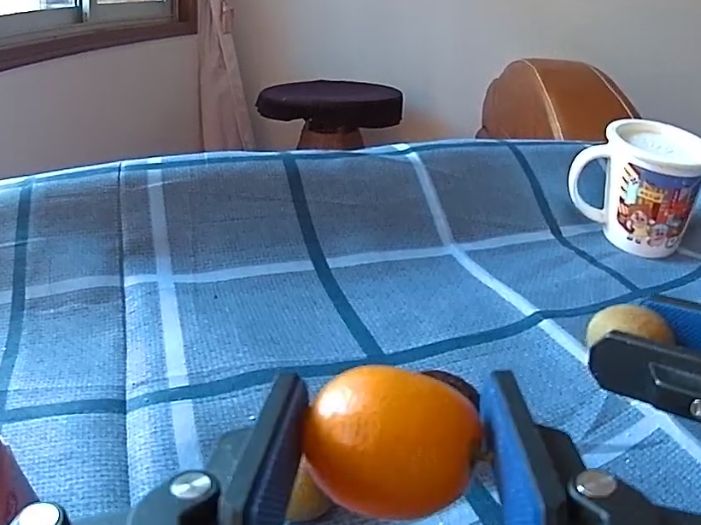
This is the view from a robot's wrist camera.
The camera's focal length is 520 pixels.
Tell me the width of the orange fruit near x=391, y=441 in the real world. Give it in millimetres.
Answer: Around 36 mm
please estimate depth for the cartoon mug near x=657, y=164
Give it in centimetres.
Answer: Around 36.4 cm
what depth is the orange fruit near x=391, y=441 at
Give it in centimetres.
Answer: Around 9.8 cm
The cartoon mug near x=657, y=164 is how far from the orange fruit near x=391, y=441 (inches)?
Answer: Around 13.9 in
